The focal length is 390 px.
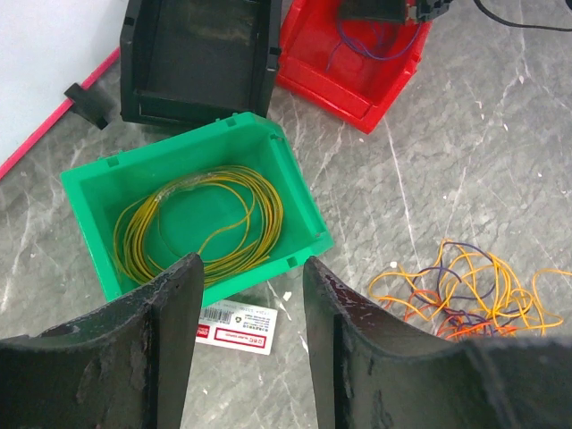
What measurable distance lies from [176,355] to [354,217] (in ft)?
0.976

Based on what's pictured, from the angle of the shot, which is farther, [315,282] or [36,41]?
[36,41]

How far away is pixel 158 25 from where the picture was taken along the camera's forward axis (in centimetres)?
37.2

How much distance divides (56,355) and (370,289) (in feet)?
1.140

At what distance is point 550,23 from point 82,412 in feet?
2.175

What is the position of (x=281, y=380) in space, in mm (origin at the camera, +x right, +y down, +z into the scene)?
(-5, 143, 332)

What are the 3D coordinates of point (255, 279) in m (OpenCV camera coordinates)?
(-0.022, 0.045, 0.267)

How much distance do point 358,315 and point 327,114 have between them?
0.338 metres

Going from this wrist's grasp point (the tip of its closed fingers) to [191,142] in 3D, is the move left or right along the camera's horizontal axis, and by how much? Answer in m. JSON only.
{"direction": "left", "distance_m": 0.055}

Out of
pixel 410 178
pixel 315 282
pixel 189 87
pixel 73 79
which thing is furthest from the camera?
pixel 410 178

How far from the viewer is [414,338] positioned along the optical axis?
7.4 centimetres

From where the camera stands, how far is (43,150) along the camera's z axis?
1.055ft

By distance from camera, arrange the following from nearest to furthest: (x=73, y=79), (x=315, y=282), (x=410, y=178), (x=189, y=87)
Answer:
(x=315, y=282) < (x=73, y=79) < (x=189, y=87) < (x=410, y=178)

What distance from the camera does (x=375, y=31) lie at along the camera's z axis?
0.439 metres

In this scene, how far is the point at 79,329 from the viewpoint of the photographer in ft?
0.248

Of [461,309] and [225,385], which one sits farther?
[461,309]

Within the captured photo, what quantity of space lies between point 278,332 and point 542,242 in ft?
1.031

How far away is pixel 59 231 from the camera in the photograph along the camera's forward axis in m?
0.311

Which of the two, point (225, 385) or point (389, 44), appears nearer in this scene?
point (225, 385)

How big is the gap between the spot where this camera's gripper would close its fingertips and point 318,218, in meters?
0.192

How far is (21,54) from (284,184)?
22.1 cm

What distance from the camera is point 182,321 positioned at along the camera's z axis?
0.370ft

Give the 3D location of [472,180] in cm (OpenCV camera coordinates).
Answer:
(20.4, -3.7, 43.1)

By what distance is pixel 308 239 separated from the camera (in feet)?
1.065

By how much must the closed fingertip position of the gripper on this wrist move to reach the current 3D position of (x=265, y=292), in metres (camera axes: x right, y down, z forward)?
(-0.005, 0.052, 0.196)

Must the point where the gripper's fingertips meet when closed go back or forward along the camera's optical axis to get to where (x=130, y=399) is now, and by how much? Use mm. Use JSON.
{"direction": "back", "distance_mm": 78}

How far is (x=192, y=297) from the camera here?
4.99 inches
